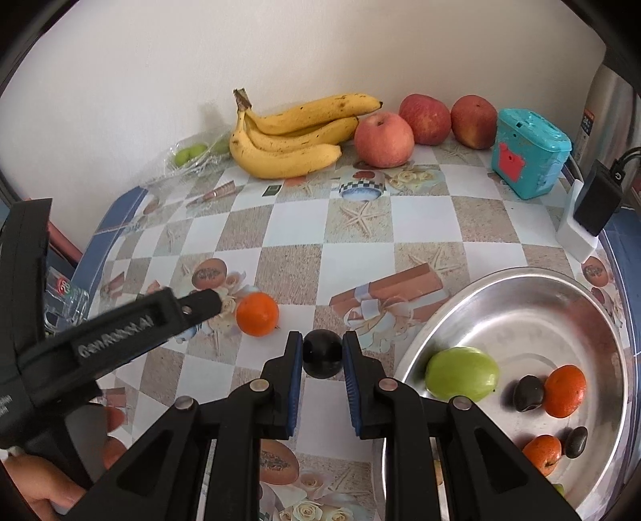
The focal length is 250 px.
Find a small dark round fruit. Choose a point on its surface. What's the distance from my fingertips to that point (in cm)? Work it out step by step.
Where the fingertips would meet: at (321, 343), depth: about 12.9 cm
Small dark round fruit: at (323, 359), depth: about 11.9 cm
Ahead = object depth - fingertip depth = 11.9 - 12.9 = -1.0 cm
Right of the fingertips: about 0.1 cm
Down from the fingertips: about 0.6 cm
Straight-line distance = sqrt(ahead^2 + right^2 + down^2) = sqrt((-1.0)^2 + 0.1^2 + 0.6^2) = 1.2 cm
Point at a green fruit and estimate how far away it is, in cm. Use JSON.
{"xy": [462, 374], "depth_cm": 12.0}
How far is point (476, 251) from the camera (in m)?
0.186
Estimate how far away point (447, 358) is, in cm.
13.0
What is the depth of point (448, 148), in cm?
26.6
